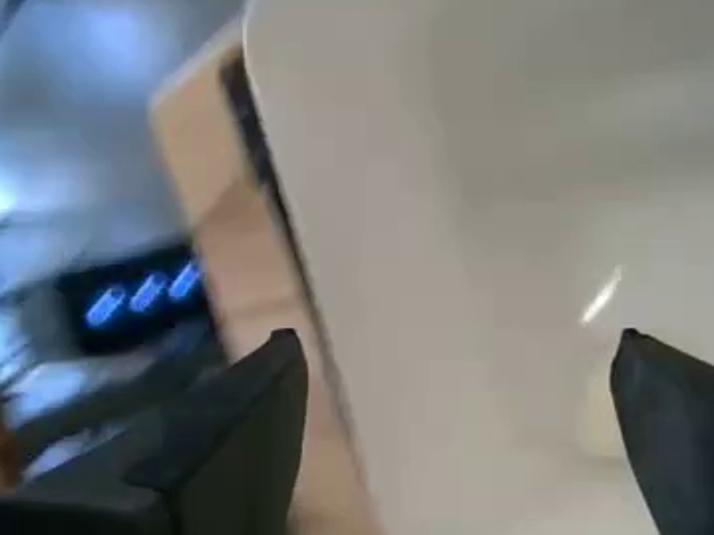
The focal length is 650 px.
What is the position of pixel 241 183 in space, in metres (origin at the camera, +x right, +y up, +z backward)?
(-0.061, 0.045, -0.350)

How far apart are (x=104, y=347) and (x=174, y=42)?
2.535 feet

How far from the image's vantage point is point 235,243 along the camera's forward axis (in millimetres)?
373

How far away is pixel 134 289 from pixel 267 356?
1696 mm

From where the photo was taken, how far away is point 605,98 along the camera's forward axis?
0.630ft

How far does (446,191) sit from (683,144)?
0.278 ft

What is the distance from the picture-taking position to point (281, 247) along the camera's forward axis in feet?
1.119

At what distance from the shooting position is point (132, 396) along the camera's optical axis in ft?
4.286

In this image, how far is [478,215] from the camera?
0.235 meters

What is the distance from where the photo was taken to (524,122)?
213 millimetres

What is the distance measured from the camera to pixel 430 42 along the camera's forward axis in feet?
0.725

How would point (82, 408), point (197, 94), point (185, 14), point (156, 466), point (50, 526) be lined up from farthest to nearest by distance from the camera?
point (185, 14), point (82, 408), point (197, 94), point (156, 466), point (50, 526)

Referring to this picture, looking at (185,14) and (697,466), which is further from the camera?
(185,14)

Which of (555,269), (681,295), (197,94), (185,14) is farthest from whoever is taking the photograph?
(185,14)

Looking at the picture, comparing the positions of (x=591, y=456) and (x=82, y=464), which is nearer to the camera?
(x=82, y=464)

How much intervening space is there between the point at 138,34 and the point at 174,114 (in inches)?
59.93

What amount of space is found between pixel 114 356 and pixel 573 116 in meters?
1.606

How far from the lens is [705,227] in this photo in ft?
0.602

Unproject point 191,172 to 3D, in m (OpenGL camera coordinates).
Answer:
(-0.096, 0.056, -0.385)

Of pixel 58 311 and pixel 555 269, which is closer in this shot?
pixel 555 269

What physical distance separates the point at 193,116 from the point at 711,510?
340mm

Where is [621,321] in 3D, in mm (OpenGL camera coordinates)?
(89, -18, -211)

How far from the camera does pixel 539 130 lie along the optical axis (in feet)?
0.691
